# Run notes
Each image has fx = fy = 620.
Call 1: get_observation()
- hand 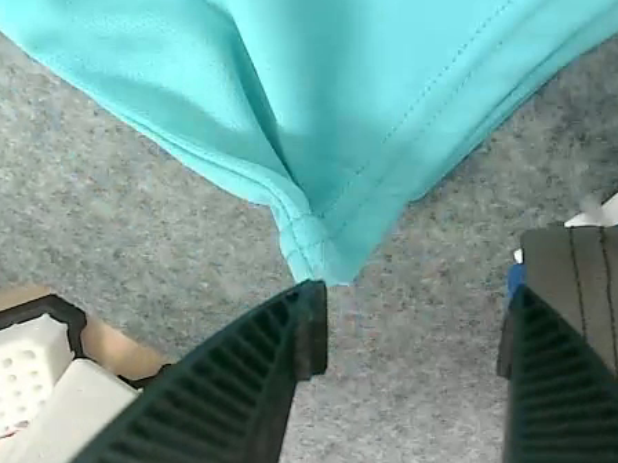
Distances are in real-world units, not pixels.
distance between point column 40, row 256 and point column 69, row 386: 5.2 centimetres.
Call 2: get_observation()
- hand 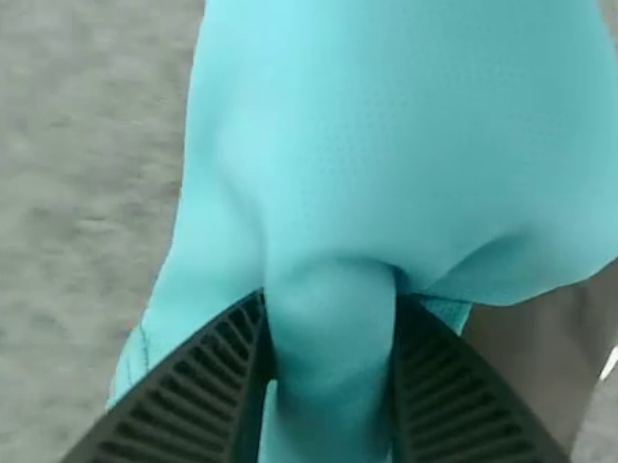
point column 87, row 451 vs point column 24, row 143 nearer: Point column 87, row 451.
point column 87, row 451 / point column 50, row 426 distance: 21.6 centimetres.
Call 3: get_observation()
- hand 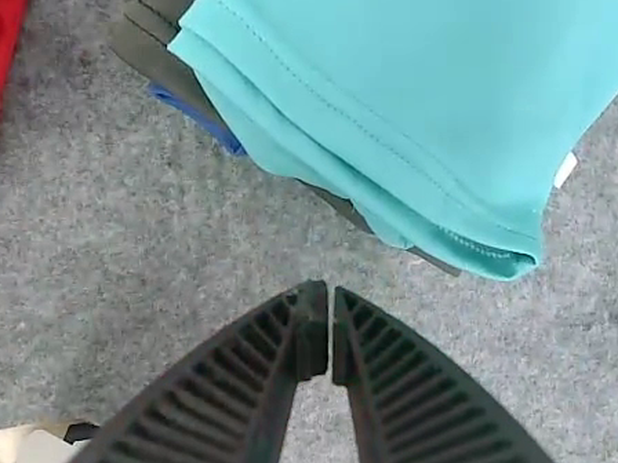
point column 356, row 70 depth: 19.2 centimetres.
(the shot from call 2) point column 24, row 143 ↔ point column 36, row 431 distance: 12.7 centimetres.
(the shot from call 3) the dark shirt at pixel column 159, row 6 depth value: 20.1 centimetres.
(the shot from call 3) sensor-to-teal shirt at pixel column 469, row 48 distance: 19.4 centimetres.
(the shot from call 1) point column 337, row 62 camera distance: 17.4 centimetres.
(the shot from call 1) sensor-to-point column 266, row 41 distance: 17.0 centimetres.
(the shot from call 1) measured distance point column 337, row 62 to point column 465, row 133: 4.2 centimetres.
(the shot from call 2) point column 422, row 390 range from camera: 9.9 centimetres.
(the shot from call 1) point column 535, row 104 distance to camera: 17.4 centimetres.
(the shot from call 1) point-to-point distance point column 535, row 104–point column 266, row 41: 7.9 centimetres.
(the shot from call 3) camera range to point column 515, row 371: 31.1 centimetres.
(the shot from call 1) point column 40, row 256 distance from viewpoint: 24.2 centimetres.
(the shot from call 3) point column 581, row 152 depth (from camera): 29.7 centimetres.
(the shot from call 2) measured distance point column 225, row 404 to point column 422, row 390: 3.1 centimetres.
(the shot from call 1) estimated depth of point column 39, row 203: 22.8 centimetres.
